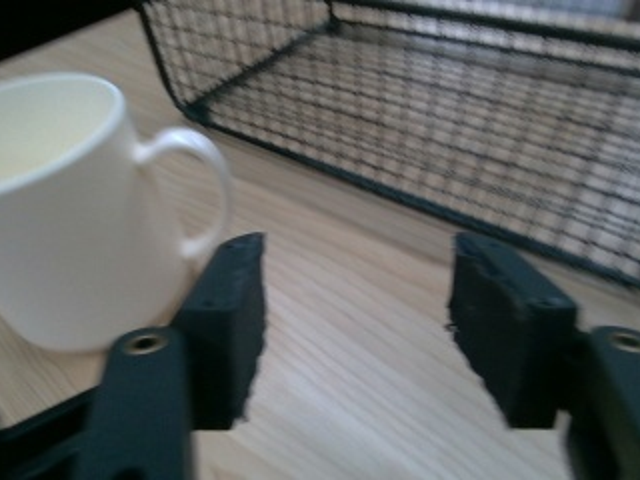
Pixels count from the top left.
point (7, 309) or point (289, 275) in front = Point (7, 309)
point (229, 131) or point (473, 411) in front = Point (473, 411)
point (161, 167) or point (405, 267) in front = Point (405, 267)
